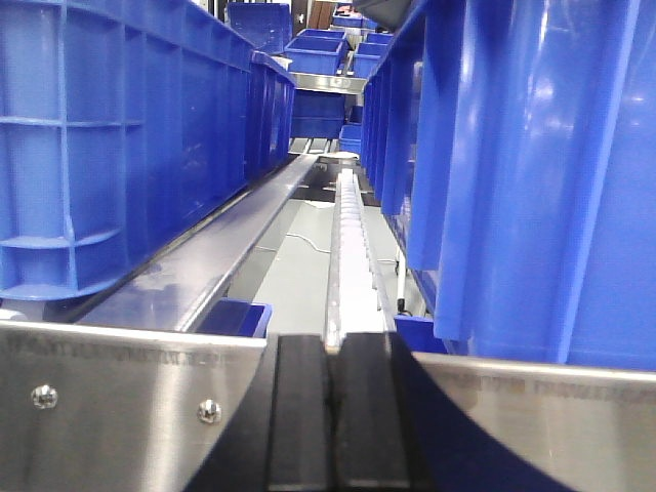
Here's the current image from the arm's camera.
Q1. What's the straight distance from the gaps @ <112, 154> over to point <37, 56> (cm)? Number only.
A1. 5.6

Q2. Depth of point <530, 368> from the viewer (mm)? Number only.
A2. 183

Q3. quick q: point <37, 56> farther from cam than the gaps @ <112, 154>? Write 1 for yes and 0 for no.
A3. 0

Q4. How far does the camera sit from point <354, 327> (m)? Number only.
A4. 0.243

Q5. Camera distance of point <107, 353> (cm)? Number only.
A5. 19.0

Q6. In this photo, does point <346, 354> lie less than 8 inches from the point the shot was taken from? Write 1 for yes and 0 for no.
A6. 1

